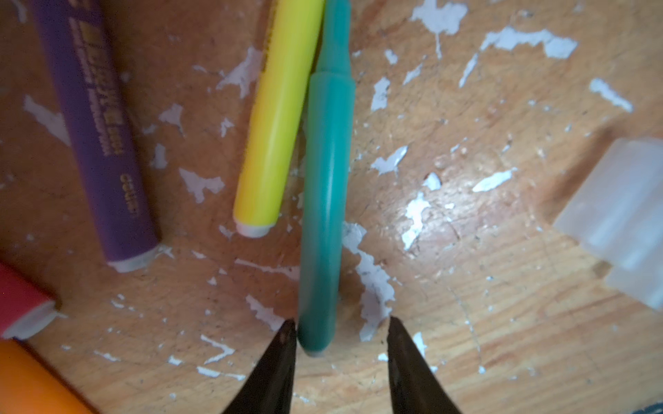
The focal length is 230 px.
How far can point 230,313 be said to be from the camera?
10.4 cm

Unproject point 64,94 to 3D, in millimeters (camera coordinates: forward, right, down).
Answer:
(71, -84, -30)

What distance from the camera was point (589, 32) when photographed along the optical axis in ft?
0.255

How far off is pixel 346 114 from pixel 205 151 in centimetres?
5.5

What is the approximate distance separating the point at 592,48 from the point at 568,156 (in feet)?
0.113

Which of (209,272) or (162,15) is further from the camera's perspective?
(209,272)

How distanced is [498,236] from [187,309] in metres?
0.136

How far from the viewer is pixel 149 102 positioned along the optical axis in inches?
3.29

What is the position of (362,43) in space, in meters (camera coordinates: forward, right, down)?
(0.079, 0.009, -0.049)

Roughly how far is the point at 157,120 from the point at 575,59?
0.488 ft

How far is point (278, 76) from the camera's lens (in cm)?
7.1

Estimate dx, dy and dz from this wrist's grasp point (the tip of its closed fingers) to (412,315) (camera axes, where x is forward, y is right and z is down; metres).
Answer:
(0.010, 0.034, -0.002)

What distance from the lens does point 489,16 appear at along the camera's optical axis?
77mm

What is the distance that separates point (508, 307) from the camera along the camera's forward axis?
0.103 m

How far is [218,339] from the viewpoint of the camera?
0.351 feet

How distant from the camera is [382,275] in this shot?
9.9cm

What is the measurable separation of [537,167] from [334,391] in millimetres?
129

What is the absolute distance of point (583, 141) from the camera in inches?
3.39

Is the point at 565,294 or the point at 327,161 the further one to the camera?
the point at 565,294

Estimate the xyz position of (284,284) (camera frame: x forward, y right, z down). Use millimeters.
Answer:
(100, -23, 34)

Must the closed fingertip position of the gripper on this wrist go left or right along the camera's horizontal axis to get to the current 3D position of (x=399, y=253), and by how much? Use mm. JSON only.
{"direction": "right", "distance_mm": 26}

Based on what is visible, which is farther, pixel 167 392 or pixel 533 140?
pixel 167 392

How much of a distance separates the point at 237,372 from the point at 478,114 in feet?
0.484

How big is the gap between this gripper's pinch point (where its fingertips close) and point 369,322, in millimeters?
18

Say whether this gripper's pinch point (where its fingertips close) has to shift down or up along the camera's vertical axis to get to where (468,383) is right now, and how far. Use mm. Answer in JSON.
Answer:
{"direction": "down", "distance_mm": 33}
